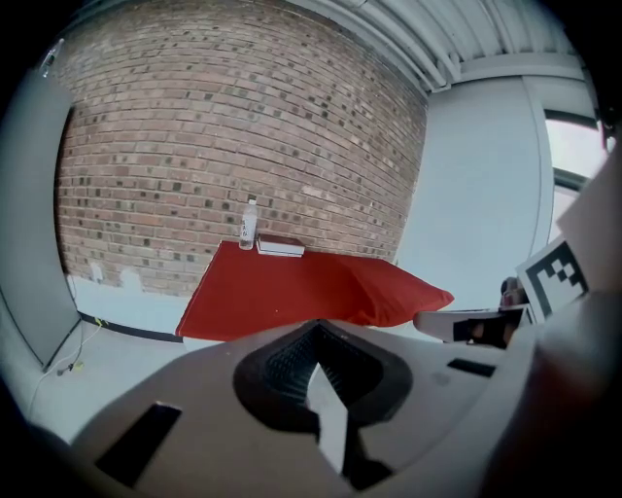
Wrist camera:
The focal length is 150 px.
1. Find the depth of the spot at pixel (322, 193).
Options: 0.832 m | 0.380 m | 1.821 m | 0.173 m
0.832 m
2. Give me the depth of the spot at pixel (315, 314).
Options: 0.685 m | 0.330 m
0.330 m
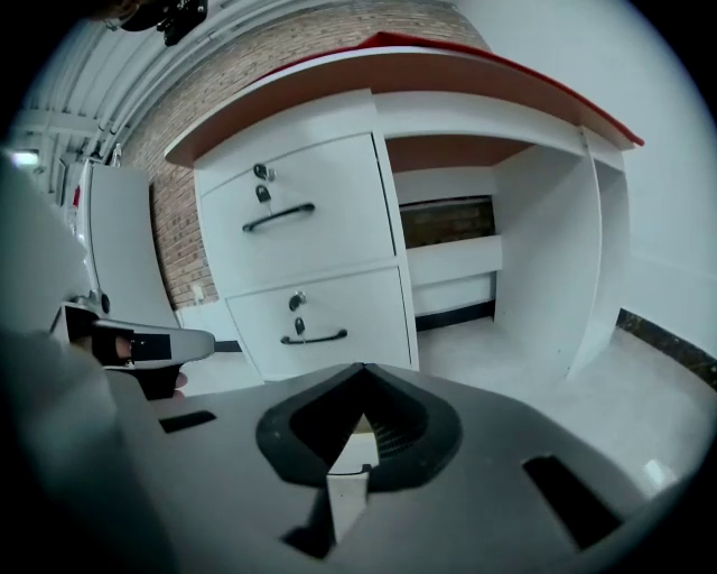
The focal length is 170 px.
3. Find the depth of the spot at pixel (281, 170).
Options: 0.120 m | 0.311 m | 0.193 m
0.193 m
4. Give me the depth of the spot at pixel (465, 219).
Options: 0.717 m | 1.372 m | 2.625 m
0.717 m
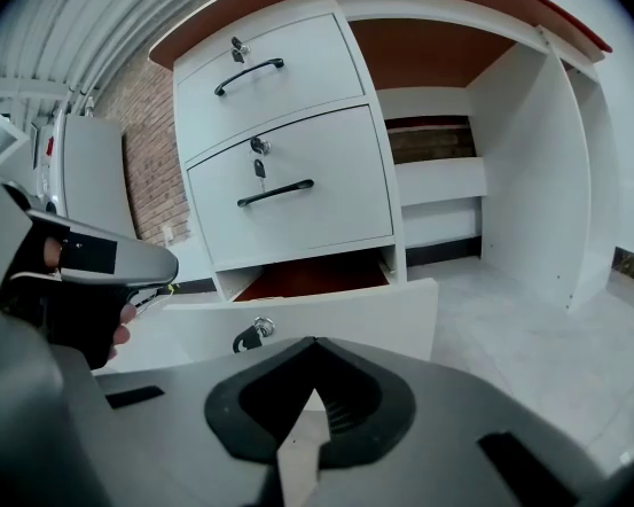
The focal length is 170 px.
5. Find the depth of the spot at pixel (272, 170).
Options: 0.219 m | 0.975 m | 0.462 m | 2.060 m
0.219 m
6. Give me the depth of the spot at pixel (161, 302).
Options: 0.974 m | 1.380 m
0.974 m
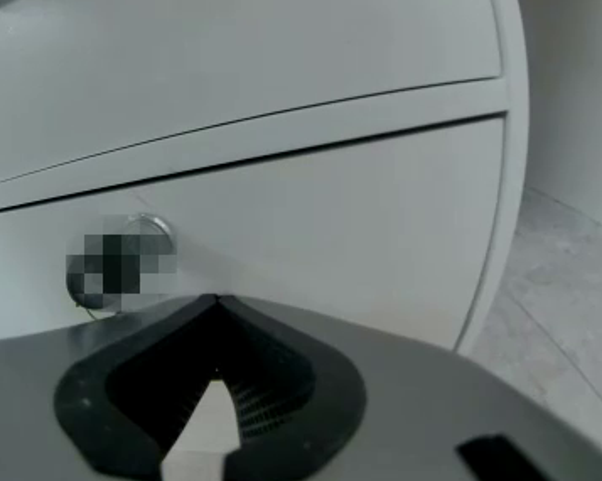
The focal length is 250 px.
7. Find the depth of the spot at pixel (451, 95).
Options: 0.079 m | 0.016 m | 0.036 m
0.079 m
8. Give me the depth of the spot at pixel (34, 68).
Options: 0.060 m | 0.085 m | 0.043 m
0.043 m
